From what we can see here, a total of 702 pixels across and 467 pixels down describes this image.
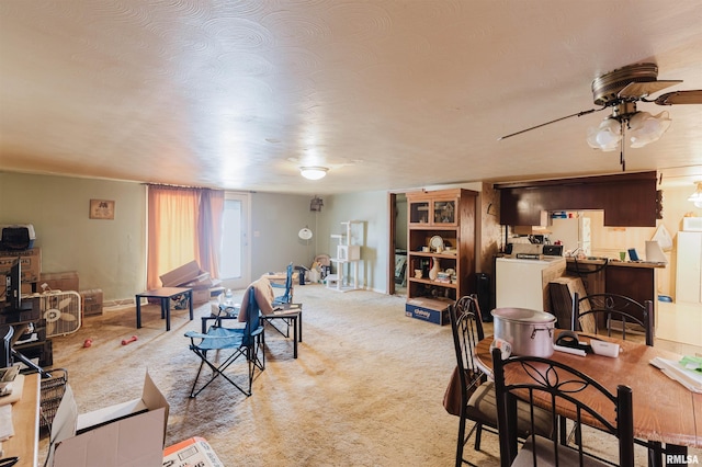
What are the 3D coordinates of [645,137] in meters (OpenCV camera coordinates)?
(1.36, -0.44, 1.54)

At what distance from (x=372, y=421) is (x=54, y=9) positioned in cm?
270

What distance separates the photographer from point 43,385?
2414 millimetres

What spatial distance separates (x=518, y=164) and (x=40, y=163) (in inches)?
223

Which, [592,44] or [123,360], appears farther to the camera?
[123,360]

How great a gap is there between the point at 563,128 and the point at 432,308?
9.90ft

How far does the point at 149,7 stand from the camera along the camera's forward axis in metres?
1.09

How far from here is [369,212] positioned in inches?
277

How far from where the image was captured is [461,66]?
4.90ft

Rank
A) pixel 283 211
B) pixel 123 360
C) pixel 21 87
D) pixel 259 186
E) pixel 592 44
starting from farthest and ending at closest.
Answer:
1. pixel 283 211
2. pixel 259 186
3. pixel 123 360
4. pixel 21 87
5. pixel 592 44

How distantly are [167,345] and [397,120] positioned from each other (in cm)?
351

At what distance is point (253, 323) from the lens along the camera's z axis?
3.08 metres

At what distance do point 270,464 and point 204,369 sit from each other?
156 cm

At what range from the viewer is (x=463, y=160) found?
11.9 feet

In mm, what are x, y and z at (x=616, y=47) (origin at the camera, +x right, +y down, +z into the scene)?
(1060, -741, 1321)

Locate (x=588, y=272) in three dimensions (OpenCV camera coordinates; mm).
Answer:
(3415, 560, 4770)

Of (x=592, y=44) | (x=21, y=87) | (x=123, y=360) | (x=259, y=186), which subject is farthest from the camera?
(x=259, y=186)

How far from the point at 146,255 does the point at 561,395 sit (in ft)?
20.4

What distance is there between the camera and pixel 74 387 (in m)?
2.79

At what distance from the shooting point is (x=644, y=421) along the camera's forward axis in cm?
113

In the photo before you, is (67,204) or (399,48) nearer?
(399,48)

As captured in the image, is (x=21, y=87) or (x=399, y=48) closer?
(x=399, y=48)

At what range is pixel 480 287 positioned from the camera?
16.4 ft
